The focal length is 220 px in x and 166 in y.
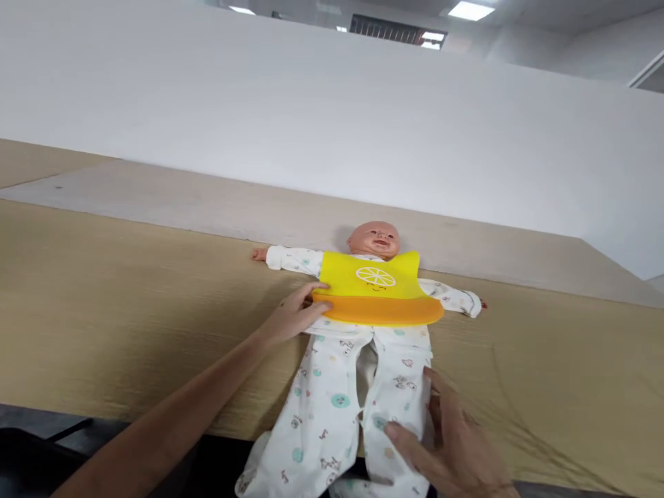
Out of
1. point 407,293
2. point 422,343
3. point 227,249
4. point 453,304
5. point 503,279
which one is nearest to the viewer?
point 422,343

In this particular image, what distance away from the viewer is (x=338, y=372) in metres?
0.270

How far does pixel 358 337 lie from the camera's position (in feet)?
0.969

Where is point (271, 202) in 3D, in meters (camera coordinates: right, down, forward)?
(-0.191, -0.196, 0.682)

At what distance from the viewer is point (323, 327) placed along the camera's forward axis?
308mm

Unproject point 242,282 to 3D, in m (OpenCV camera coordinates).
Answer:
(-0.177, 0.087, 0.421)

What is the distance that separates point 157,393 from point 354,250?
1.369 ft

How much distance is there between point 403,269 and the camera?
420 mm

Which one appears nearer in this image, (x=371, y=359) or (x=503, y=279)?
(x=371, y=359)

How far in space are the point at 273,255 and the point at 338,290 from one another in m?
0.178

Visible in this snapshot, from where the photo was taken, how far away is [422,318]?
1.072 ft

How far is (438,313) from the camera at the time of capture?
1.120 ft

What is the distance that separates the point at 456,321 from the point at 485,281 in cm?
17.8

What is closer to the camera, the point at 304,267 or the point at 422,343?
the point at 422,343

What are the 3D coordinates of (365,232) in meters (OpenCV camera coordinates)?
(0.073, -0.047, 0.466)

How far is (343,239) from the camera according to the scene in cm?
59.1

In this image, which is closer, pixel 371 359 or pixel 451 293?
pixel 371 359

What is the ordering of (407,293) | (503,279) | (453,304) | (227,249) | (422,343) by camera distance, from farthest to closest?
1. (503,279)
2. (227,249)
3. (453,304)
4. (407,293)
5. (422,343)

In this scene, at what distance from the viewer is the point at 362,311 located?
0.326 meters

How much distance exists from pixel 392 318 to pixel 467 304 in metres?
0.211

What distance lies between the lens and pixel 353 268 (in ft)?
1.322

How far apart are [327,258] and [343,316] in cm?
16.0

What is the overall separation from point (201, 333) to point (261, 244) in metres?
0.264
